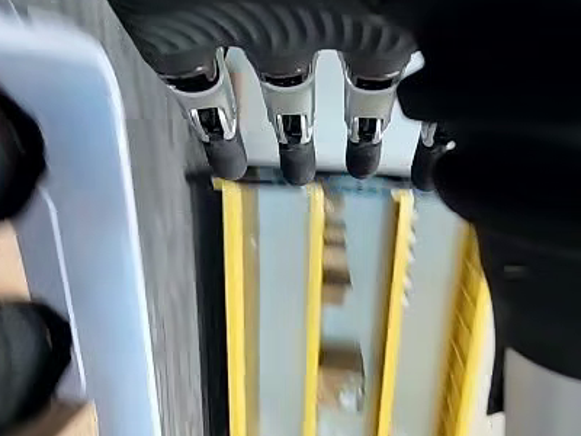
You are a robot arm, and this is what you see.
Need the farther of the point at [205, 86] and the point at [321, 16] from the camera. The point at [205, 86]
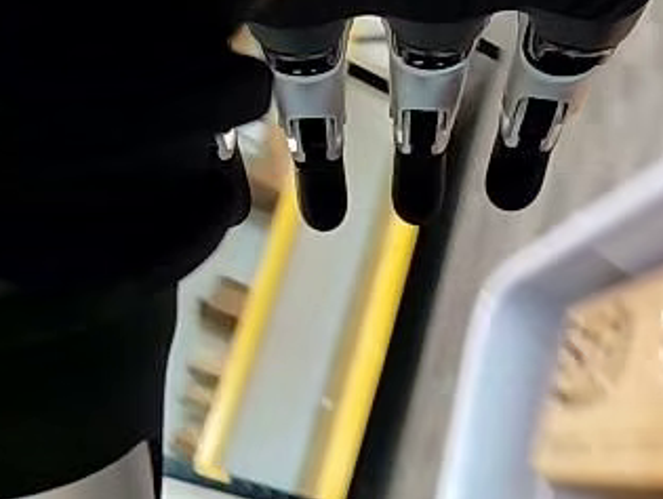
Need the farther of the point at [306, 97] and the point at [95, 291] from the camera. The point at [306, 97]
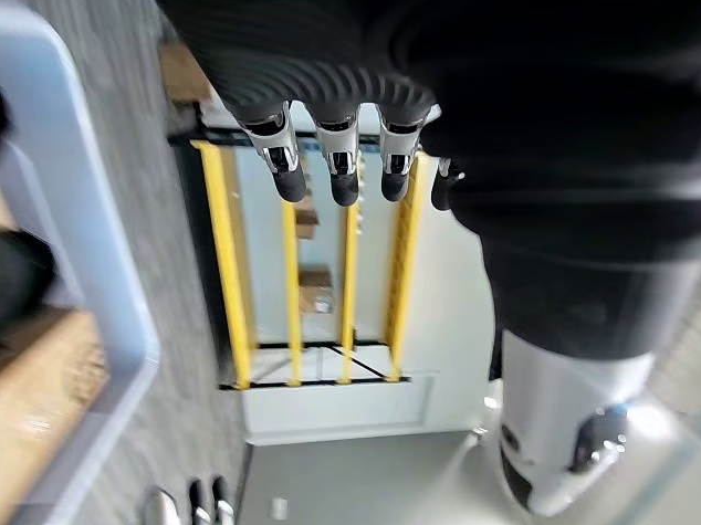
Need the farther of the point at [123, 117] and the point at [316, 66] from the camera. The point at [123, 117]
